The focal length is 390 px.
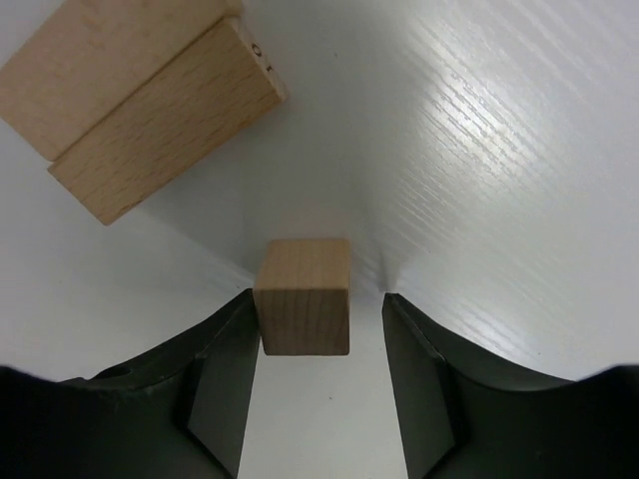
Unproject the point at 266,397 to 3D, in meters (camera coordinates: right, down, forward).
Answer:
(-0.030, 0.075, 0.192)

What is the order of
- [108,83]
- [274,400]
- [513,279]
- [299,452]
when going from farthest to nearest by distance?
[299,452] → [274,400] → [513,279] → [108,83]

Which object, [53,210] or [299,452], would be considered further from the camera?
[299,452]

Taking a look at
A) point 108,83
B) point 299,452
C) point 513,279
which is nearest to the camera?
point 108,83

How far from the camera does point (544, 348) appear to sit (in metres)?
0.167

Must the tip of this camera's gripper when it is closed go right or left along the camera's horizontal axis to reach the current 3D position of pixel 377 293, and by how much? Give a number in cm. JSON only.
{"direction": "right", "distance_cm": 2.3}

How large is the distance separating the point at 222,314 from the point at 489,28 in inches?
4.32

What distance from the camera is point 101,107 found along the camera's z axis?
10.9 cm

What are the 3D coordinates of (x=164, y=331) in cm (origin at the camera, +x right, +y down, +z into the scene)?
(-7.1, 3.8, 17.1)

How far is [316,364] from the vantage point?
17.8 cm

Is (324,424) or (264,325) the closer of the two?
(264,325)

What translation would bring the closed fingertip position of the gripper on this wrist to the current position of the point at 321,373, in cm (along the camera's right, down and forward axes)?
(0.1, 3.8, 3.2)

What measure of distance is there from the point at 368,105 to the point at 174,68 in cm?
5.6

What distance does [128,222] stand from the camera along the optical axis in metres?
0.143

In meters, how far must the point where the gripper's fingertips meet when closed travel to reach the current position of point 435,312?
0.049

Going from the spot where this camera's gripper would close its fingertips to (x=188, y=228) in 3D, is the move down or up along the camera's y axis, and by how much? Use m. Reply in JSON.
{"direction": "up", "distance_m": 0.028}

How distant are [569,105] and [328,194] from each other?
0.078m

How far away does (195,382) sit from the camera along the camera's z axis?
0.237 feet

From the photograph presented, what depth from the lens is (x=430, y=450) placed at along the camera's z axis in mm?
80

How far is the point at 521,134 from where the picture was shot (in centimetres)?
12.1

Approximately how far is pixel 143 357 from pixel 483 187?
0.367 ft

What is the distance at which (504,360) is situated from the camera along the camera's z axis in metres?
0.082

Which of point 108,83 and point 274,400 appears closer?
point 108,83

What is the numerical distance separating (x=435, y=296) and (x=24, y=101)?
0.490ft

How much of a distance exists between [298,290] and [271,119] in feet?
0.177

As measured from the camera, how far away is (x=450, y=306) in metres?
0.158

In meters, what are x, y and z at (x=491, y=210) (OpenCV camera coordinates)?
(0.057, -0.012, 0.135)
